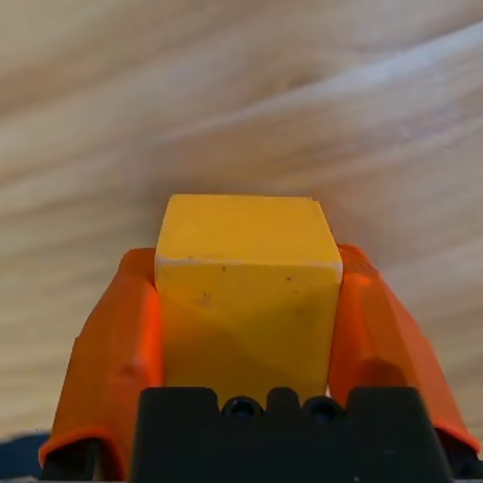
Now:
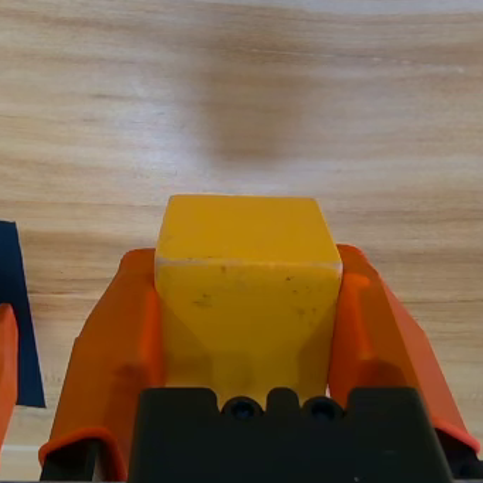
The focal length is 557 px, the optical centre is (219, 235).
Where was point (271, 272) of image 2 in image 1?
moved
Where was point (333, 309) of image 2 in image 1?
moved
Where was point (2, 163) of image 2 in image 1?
[23, 375]
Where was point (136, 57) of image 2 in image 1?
[117, 226]
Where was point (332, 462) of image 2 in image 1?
on the gripper
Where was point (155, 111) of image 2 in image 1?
hidden
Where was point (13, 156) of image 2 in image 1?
[31, 365]
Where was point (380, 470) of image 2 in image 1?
on the gripper
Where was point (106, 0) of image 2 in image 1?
[61, 177]
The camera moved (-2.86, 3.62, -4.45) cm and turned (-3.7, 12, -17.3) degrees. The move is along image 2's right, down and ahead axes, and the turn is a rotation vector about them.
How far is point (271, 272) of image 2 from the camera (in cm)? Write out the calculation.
Same point in image 1: it moved, so can't triangulate
Estimated depth ≈ 11.8 cm
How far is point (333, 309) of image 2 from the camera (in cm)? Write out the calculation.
Same point in image 1: it moved, so can't triangulate
Estimated depth ≈ 12.3 cm
